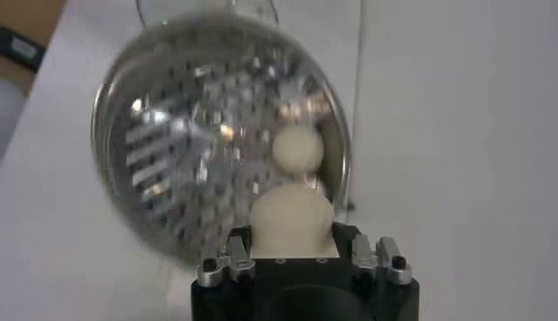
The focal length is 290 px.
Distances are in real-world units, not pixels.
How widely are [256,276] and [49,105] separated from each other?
0.46m

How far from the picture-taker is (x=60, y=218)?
408 mm

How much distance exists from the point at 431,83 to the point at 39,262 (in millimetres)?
705

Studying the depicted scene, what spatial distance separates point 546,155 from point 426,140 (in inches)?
6.64

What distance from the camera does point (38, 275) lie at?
15.27 inches

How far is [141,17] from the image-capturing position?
1.668 feet

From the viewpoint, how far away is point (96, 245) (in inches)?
16.57

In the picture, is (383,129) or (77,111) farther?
(383,129)

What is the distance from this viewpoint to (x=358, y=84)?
2.297 ft

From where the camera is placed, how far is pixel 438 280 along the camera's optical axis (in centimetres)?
45.0

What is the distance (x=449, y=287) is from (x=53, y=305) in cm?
57.2

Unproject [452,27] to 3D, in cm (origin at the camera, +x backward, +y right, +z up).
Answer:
(-54.3, 32.8, 26.4)

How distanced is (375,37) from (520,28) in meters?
0.29

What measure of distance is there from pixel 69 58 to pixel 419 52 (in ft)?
2.07

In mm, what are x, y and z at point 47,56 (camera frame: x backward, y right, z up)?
(-438, -360, 168)

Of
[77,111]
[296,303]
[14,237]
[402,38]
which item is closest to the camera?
[296,303]

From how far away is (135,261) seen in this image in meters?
0.44

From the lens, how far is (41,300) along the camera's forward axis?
38.5 cm

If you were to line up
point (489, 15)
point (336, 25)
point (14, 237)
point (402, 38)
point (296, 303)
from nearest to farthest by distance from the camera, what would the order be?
point (296, 303) → point (14, 237) → point (489, 15) → point (402, 38) → point (336, 25)

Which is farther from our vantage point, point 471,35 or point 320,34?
point 320,34

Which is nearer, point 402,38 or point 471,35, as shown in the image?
point 471,35

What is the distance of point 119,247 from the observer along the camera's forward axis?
43.3 centimetres

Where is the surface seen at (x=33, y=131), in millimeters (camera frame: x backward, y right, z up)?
(-413, -360, 50)
